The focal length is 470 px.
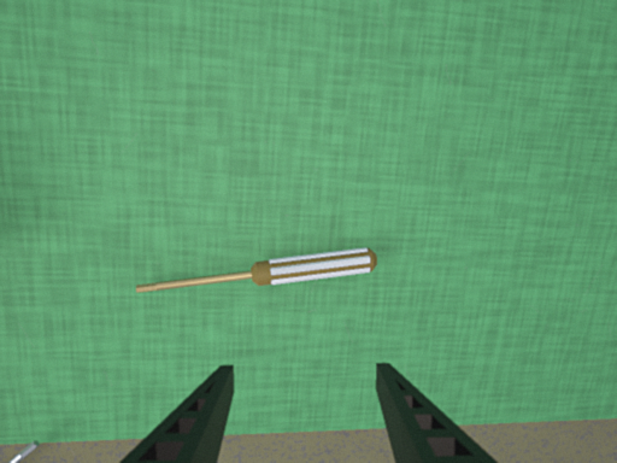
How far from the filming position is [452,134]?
252 millimetres

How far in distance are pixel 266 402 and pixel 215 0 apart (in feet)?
0.71

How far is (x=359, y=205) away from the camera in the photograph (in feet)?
0.83

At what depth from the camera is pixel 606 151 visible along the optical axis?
0.27 metres

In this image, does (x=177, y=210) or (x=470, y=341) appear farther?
(x=470, y=341)

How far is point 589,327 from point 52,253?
316 mm

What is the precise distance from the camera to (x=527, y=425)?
31.3 centimetres

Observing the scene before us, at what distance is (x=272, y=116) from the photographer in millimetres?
235

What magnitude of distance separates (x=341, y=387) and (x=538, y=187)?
0.532ft

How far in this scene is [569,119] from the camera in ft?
0.85

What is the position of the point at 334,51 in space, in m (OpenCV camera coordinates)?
(0.013, -0.088, 0.231)

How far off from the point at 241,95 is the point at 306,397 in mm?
175

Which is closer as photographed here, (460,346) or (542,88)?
(542,88)

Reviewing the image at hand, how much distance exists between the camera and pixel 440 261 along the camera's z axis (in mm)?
270

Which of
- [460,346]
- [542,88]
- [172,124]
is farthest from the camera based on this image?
[460,346]

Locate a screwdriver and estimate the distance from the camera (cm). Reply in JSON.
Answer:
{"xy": [285, 270], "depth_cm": 24.3}

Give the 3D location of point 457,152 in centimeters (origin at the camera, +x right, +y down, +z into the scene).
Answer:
(8.0, -4.3, 25.5)

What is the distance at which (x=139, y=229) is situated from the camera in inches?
9.43
